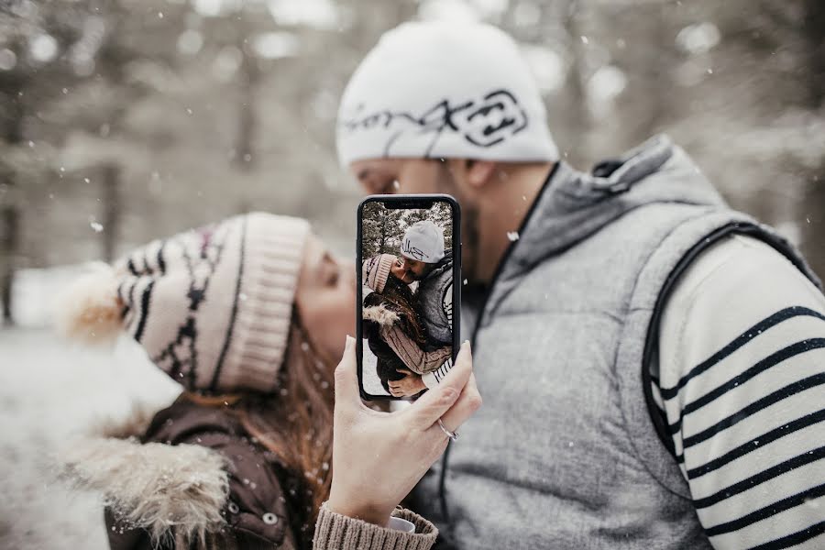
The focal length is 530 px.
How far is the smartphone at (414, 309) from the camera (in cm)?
97.8
